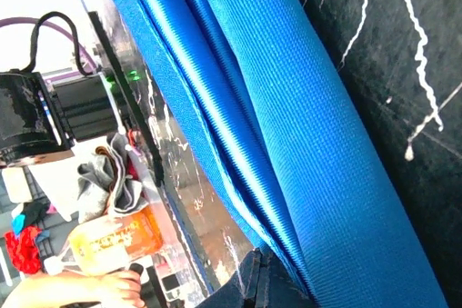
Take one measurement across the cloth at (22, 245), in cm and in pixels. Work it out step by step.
True size ≈ 22.9 cm
Opposite edges: (22, 231), (22, 271)
Size in pixels = 271 - 231 = 40 px
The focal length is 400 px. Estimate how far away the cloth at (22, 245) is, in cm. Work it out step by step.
Depth = focal length * true size / size in pixels = 400 * 22.9 / 40 = 229.0 cm
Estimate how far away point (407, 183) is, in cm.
7.6
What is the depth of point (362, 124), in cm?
8.0
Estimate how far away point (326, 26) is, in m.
0.080
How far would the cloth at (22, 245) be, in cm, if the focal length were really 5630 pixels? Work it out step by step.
Depth = focal length * true size / size in pixels = 5630 * 22.9 / 40 = 3223.2 cm
